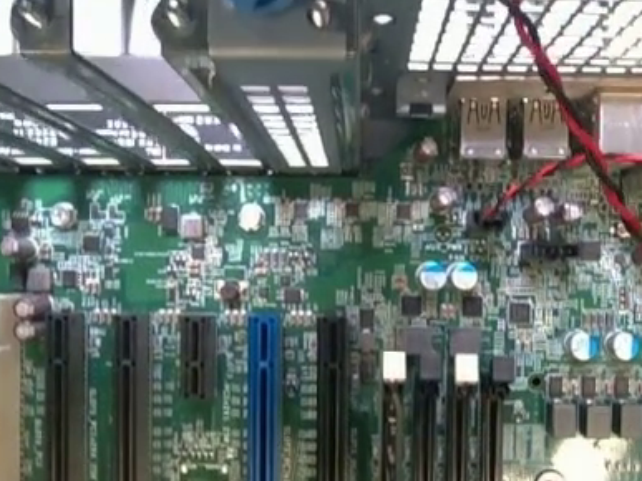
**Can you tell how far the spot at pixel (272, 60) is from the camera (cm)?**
9.6 cm

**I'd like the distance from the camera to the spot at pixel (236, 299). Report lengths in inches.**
8.0 in

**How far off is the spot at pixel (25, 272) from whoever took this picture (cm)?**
20.7 cm

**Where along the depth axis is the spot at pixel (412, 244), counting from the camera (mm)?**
202 mm

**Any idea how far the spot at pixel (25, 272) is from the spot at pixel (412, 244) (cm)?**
12.1 cm

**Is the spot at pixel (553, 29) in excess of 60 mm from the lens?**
yes

